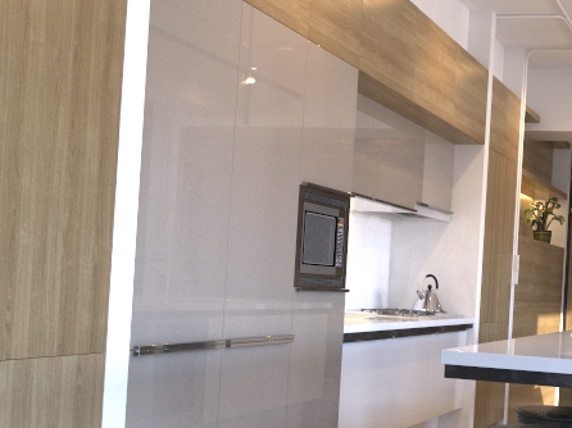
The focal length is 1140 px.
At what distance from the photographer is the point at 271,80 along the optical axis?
13.6 feet

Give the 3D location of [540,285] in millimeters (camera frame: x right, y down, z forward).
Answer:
(2145, 598, 9436)

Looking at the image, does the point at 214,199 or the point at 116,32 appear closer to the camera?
the point at 116,32

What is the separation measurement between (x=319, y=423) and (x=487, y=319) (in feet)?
10.3

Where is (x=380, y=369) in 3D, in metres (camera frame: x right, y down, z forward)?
(0.47, 0.77, 5.60)

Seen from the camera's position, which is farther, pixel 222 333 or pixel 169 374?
pixel 222 333

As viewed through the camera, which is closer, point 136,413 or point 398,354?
point 136,413

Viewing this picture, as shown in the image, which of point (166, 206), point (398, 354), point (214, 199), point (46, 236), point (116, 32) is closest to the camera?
point (46, 236)

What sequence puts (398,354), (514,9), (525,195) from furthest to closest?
(525,195) > (514,9) > (398,354)

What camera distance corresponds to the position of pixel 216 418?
12.5ft

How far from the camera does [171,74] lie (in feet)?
11.3

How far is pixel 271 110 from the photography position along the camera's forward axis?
4.14 metres

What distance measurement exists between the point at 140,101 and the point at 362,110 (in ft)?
8.23

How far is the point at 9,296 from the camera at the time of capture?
9.07 ft

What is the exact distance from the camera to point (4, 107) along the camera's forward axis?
2.73m

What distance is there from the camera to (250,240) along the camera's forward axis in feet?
13.2

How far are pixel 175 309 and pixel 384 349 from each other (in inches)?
91.1

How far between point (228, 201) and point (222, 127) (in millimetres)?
252

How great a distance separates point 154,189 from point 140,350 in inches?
18.7

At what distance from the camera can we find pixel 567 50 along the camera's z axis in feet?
27.3

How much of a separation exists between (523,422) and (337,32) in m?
1.79

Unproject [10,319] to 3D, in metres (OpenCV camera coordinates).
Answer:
(-0.65, 0.25, 2.77)

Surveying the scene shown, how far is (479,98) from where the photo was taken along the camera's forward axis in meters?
7.11
